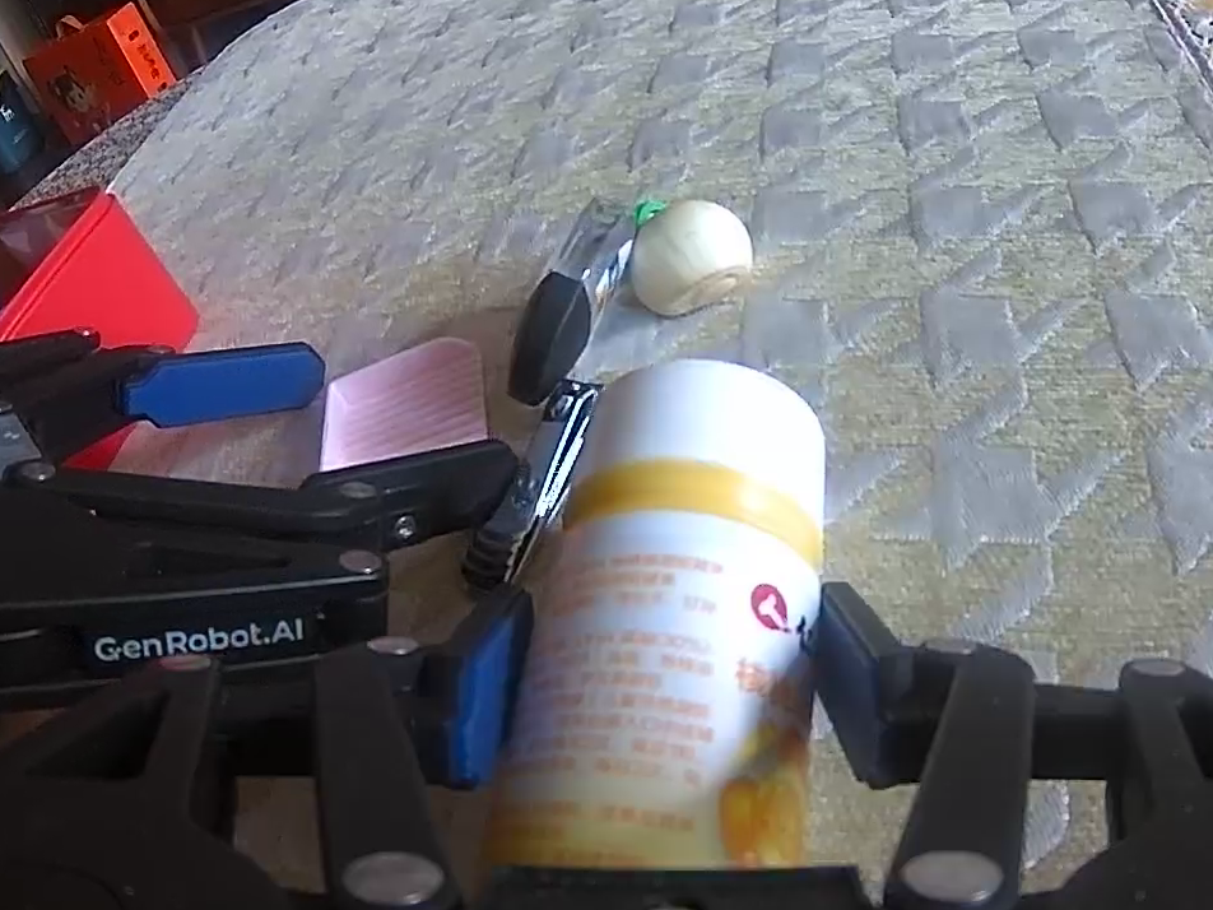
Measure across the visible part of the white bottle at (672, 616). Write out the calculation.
Real size ≈ 3.8 cm
Endpoints: (533, 608), (812, 626)
Size in the image = sqrt((812 - 533)^2 + (626 - 608)^2) = 280 px
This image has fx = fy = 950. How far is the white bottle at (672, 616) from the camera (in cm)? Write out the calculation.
Depth = focal length * real size / size in the image = 950 * 3.8 / 280 = 12.9 cm
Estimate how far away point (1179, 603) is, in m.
0.149
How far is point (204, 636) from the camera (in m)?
0.129
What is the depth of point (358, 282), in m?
0.298
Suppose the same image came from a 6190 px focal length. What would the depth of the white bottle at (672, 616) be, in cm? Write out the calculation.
Depth = focal length * real size / size in the image = 6190 * 3.8 / 280 = 84.0 cm
